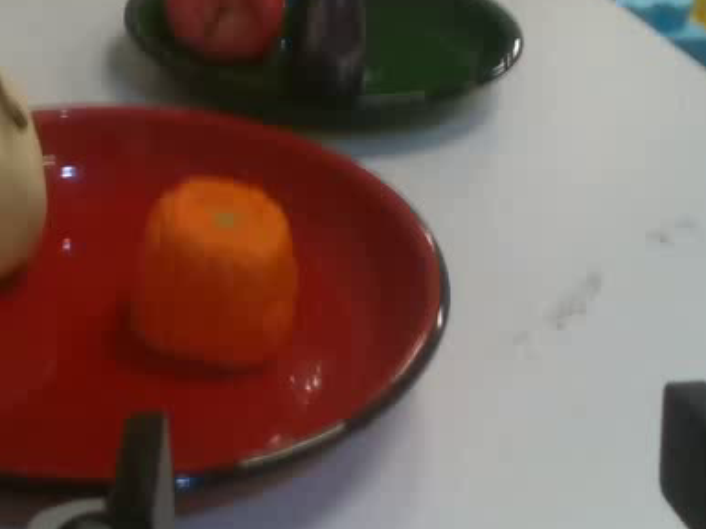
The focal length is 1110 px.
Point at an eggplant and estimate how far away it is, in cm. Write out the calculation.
Location: (333, 45)
Edges: (301, 21), (364, 27)
Apparent size = √((364 − 301)² + (27 − 21)²) = 63 px
Actual size ≈ 3.3 cm
Depth = focal length × actual size / apparent size = 1110 × 3.3 / 63 = 58.1 cm
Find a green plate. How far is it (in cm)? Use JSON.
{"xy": [444, 39], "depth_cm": 66.7}
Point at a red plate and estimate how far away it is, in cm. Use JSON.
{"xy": [6, 384], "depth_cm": 39.1}
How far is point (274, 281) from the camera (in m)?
0.394
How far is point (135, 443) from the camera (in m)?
0.157
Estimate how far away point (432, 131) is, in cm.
58.6
